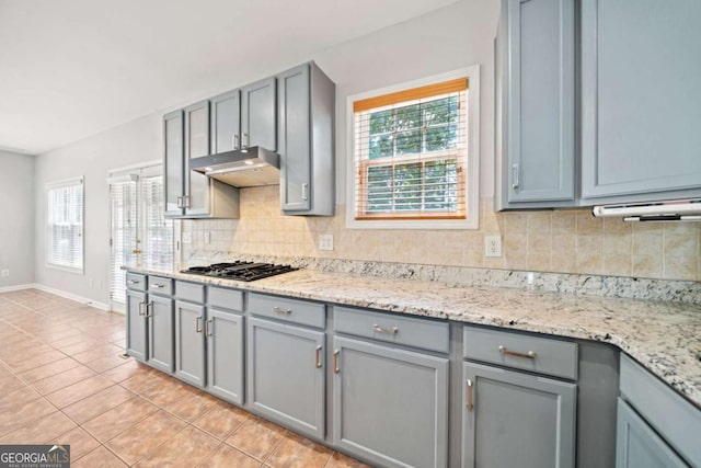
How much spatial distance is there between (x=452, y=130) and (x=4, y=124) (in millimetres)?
5994

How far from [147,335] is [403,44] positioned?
3.13 m

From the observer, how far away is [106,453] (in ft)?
5.24

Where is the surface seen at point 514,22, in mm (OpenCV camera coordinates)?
(798, -1030, 1363)

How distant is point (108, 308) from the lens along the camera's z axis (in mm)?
4188

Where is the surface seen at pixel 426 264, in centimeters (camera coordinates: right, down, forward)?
(52, 21, 192)

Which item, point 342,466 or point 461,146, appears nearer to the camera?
point 342,466

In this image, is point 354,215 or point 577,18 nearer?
point 577,18

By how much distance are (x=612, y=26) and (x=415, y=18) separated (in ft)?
4.06

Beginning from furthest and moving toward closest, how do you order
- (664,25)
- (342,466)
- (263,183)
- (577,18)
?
(263,183) → (342,466) → (577,18) → (664,25)

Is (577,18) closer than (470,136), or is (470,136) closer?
(577,18)

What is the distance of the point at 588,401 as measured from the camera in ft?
3.36

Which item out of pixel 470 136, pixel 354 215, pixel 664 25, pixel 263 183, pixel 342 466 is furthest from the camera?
pixel 263 183

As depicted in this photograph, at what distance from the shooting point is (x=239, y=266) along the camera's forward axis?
92.4 inches

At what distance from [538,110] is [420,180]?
2.62 ft

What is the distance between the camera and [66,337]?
3.27 meters

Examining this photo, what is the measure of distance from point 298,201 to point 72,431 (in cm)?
205

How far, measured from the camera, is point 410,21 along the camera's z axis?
6.54ft

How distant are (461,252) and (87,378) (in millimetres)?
3236

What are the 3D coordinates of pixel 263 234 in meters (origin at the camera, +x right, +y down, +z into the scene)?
(-0.83, 0.00, 2.66)

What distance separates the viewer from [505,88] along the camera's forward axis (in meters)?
1.40

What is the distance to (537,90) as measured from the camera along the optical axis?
1329mm

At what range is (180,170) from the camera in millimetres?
2705
